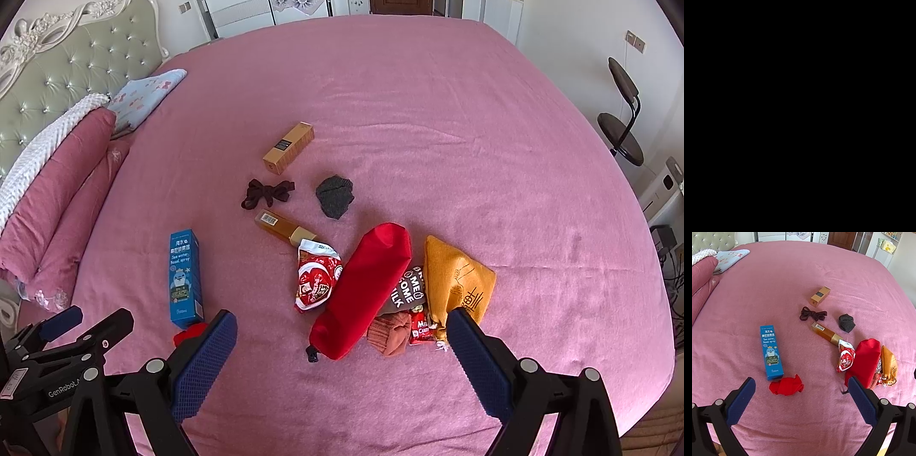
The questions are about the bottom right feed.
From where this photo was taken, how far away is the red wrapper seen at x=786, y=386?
Estimated at 0.283 metres.
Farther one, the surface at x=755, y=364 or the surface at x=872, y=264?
The surface at x=872, y=264 is farther.
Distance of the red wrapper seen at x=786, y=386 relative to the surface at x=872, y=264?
roughly 1.511 metres
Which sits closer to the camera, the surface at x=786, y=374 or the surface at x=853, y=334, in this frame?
It looks like the surface at x=786, y=374 is nearer.
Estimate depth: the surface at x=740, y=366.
The camera is 0.338 metres from the surface at x=740, y=366.
